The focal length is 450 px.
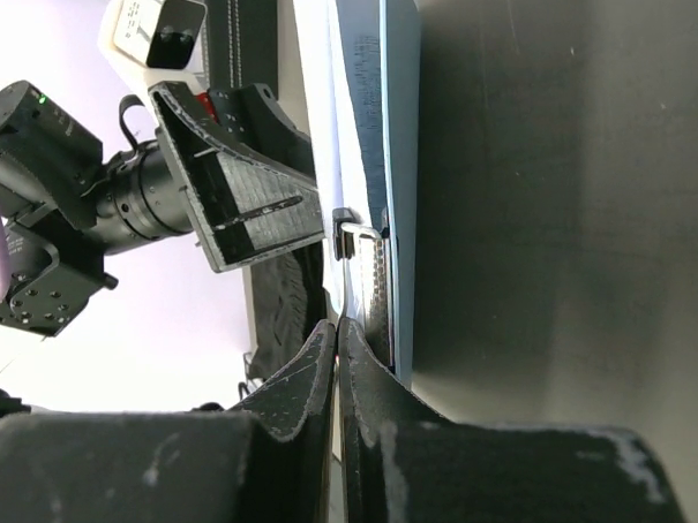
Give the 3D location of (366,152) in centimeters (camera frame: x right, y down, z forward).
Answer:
(0.6, -3.8, 15.7)

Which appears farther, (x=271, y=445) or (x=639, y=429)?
(x=639, y=429)

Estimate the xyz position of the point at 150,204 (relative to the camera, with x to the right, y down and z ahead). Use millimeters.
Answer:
(-125, -36, 284)

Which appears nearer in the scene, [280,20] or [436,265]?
[436,265]

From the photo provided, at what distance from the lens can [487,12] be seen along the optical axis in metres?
0.209

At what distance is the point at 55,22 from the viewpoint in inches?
30.46

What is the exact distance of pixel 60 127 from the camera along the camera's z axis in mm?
261

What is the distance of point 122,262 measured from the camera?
2.760 ft

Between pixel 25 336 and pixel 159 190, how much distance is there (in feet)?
0.533

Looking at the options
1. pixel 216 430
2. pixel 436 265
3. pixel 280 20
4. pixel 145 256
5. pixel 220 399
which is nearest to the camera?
pixel 216 430

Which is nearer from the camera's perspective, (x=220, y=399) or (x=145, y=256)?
(x=145, y=256)

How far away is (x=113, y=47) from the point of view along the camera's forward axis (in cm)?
26.2

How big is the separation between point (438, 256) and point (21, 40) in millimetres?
862

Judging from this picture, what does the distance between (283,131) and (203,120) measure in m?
0.085

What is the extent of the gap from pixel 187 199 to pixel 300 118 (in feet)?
0.845

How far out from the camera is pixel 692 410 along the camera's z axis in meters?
0.145

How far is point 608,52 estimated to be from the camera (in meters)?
0.158

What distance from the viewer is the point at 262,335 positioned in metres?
0.663

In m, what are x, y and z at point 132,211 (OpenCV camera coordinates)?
(-0.139, -0.032, 0.289)

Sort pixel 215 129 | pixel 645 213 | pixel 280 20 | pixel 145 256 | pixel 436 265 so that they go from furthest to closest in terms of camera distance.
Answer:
1. pixel 145 256
2. pixel 280 20
3. pixel 436 265
4. pixel 215 129
5. pixel 645 213

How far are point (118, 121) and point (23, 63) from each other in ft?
0.536

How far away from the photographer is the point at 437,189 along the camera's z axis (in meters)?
0.259

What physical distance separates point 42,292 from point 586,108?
13.03 inches
